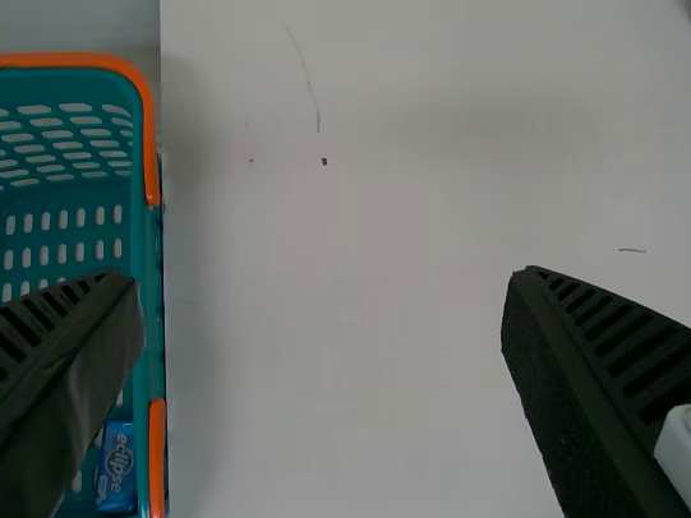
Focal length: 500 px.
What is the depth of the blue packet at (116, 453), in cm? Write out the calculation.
True span ≈ 7.7 cm
Opposite edges: (116, 420), (116, 512)
Span in the image = 512 − 420 = 92 px
Distance from the camera = focal length × true span / span in the image = 500 × 7.7 / 92 = 41.8 cm
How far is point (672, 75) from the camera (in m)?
0.439
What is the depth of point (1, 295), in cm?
49.6
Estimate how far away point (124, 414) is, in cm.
46.6
